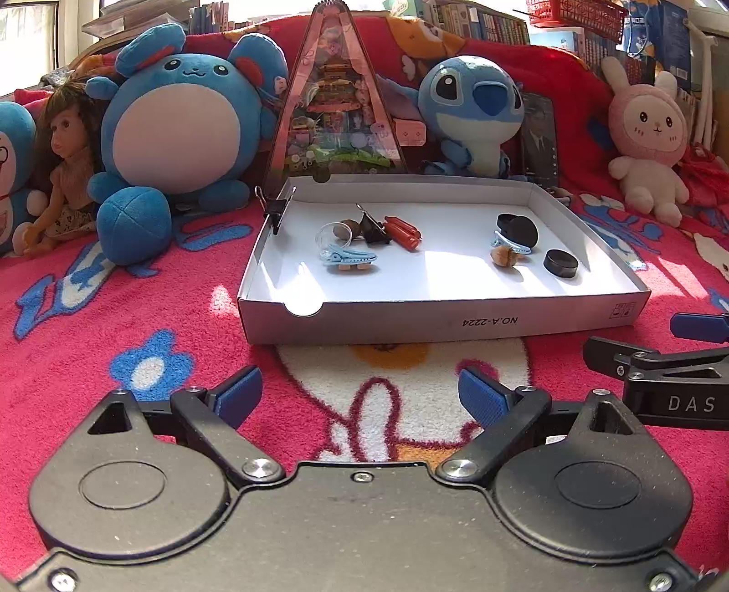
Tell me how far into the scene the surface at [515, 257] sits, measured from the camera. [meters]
The depth is 0.266 meters.
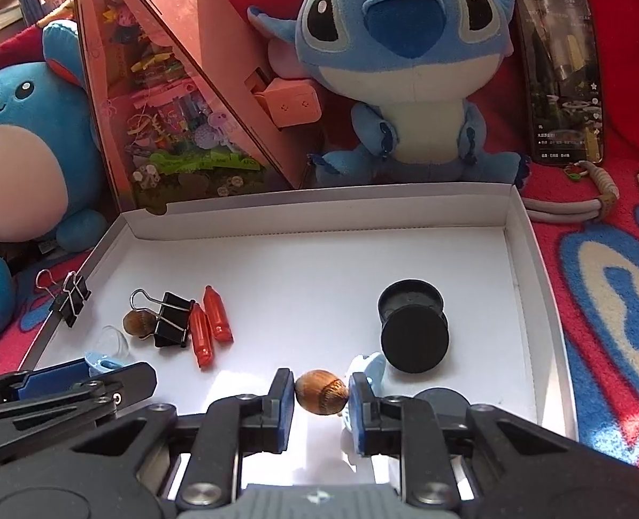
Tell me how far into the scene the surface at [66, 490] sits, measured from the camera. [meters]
The depth is 0.047 meters.
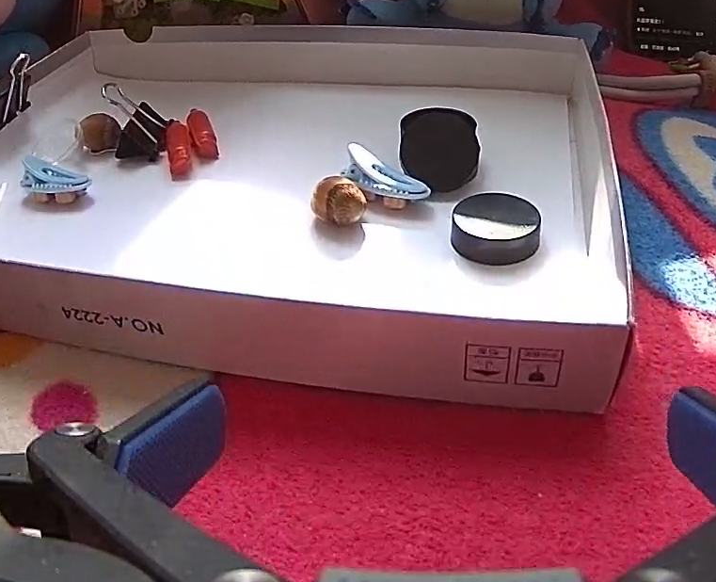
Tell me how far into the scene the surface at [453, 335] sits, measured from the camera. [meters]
The depth is 0.183 meters.
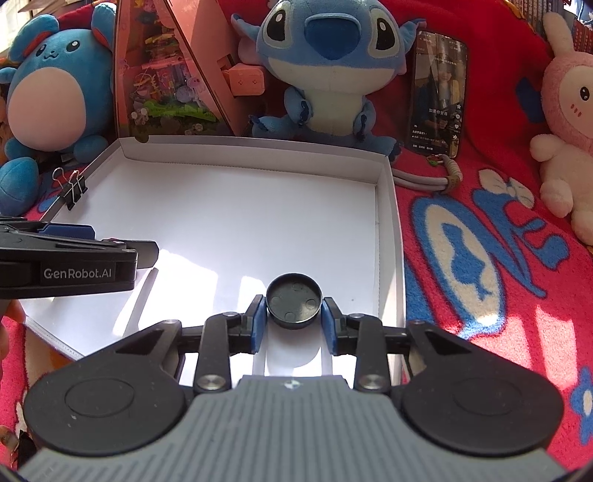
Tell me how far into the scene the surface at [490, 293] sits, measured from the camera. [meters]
The depth is 0.174 meters.
